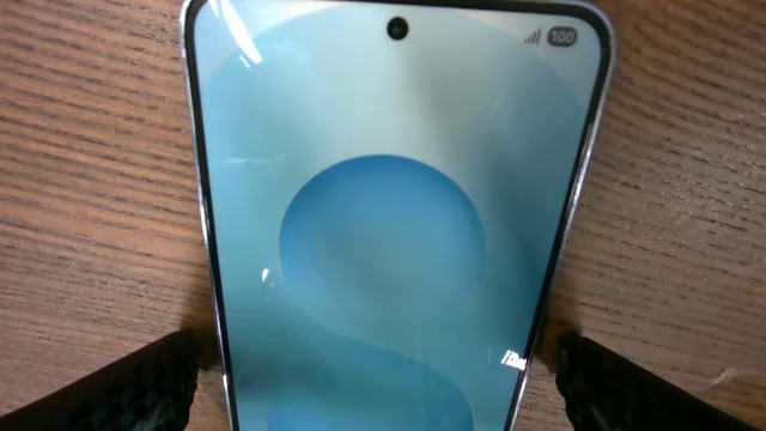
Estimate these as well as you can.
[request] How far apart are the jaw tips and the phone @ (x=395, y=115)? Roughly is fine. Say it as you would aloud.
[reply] Six centimetres
